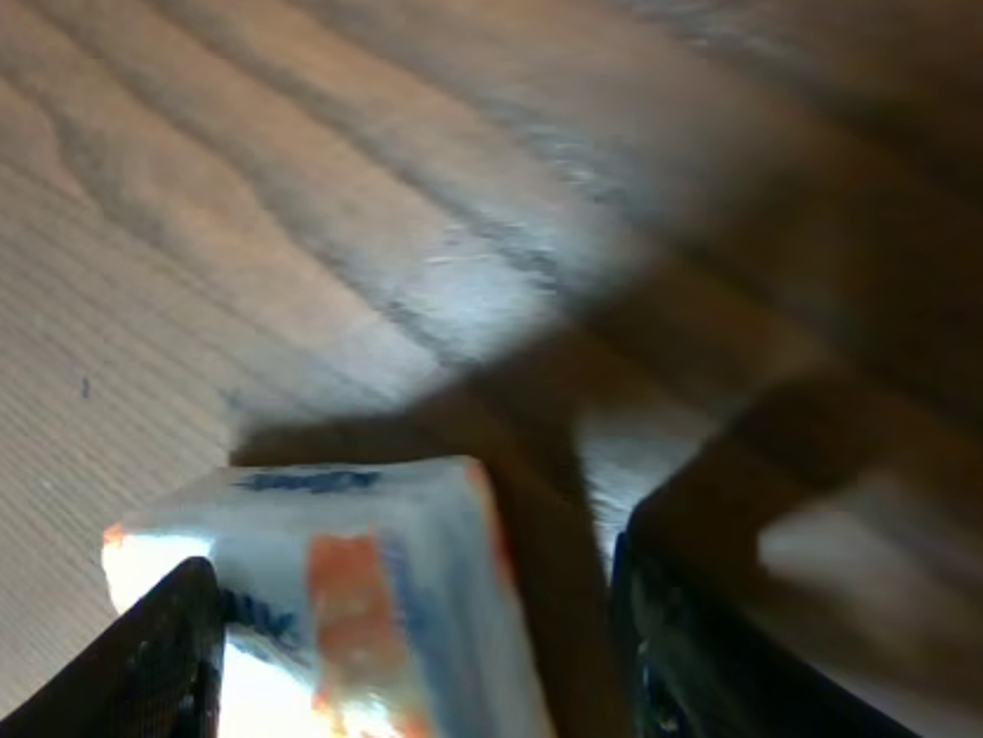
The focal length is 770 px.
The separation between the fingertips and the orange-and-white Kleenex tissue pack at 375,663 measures 0.008 m.
